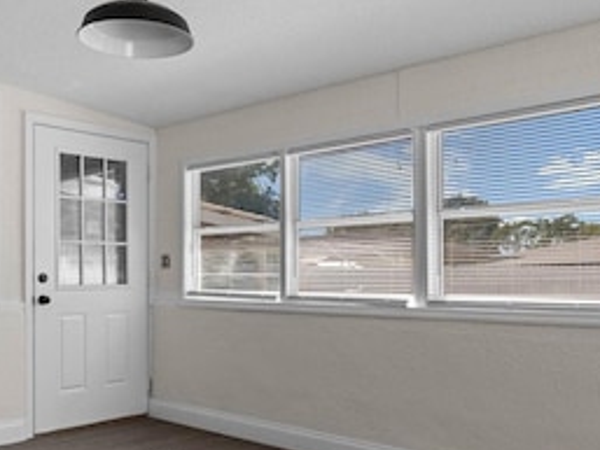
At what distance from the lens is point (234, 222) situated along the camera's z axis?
5.55 metres

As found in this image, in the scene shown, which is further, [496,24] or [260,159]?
[260,159]

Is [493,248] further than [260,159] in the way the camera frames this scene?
No

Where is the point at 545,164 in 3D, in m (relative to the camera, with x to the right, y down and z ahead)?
(1.35, -0.33, 3.89)

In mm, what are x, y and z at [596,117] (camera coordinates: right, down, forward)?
(1561, -557, 3728)

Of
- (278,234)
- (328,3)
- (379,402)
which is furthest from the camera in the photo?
(278,234)

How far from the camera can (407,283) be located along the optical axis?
4.42m

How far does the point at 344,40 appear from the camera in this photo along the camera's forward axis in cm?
414

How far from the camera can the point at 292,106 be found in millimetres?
5090

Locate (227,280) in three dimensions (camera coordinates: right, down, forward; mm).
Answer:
(-600, 470, 5614)

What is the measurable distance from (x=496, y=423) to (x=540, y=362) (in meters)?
0.44

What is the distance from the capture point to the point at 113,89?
5162mm

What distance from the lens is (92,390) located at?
5512 mm

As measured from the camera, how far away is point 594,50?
3.69 m

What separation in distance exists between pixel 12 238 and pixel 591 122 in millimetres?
4007

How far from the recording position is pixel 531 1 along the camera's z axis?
11.6 ft

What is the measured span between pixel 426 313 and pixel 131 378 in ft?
9.36

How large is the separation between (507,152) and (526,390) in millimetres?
1354

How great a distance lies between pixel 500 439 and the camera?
3.83 m

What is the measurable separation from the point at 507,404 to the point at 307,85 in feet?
8.20

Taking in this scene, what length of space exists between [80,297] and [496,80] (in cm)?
353

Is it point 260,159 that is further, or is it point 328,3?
point 260,159

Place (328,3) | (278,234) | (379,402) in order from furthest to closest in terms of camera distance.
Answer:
1. (278,234)
2. (379,402)
3. (328,3)
